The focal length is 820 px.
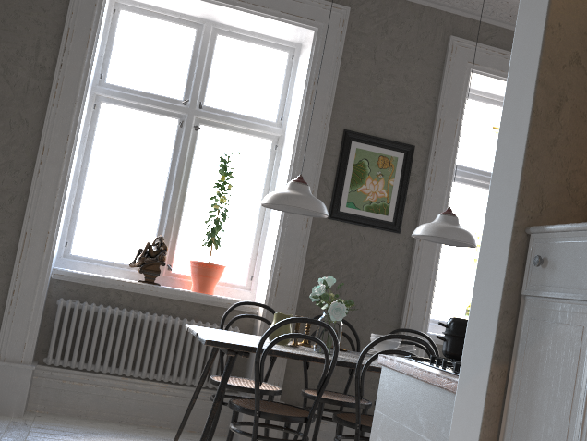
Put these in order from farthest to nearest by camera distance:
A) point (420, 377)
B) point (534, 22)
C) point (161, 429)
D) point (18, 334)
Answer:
point (161, 429), point (18, 334), point (420, 377), point (534, 22)

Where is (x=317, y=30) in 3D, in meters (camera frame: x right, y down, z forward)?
(0.17, -1.27, 5.48)

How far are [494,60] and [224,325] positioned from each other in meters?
2.65

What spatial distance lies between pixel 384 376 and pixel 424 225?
182cm

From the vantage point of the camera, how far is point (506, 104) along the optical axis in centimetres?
225

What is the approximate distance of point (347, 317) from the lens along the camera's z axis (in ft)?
17.9

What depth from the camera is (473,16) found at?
5.76 m

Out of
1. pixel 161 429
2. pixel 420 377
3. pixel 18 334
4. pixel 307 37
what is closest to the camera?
pixel 420 377

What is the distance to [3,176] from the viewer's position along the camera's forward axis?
16.5 ft

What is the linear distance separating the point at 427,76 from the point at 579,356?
4.14m

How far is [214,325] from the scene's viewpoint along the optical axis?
5.39m

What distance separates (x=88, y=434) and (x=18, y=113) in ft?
6.47

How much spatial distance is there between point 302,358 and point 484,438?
204cm

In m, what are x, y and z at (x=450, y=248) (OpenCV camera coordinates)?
(1.92, 0.34, 9.91)

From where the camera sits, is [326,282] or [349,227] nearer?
[326,282]

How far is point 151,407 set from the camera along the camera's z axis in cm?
535

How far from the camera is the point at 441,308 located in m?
9.85

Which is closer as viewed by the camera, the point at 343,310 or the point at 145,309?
the point at 343,310

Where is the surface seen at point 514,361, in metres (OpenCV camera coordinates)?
(0.55, 0.35, 2.02)

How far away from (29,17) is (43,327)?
1.93 m

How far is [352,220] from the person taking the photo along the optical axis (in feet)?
18.0

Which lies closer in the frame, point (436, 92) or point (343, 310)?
point (343, 310)

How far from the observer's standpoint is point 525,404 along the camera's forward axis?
6.35 feet
